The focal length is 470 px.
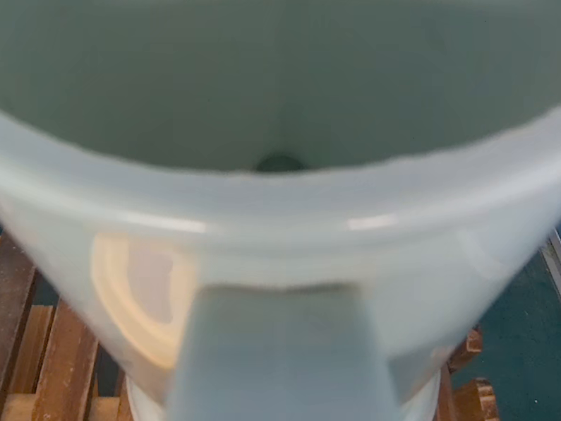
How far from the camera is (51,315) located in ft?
0.824

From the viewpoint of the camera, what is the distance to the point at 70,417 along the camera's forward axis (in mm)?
224

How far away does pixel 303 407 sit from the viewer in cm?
4.4

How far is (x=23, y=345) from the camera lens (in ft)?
0.793

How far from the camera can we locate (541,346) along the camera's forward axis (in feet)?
1.743

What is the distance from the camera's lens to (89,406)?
22.8 centimetres

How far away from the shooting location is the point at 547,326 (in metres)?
0.542

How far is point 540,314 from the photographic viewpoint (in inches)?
21.54

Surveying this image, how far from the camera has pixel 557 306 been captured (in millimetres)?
553
